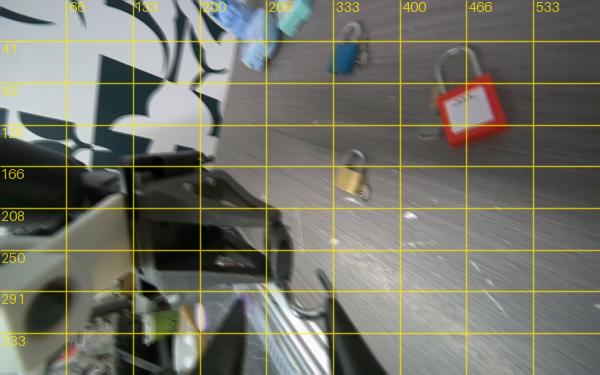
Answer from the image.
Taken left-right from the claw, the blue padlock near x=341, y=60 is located eight centimetres right.
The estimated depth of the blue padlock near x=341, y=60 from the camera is thirty centimetres.
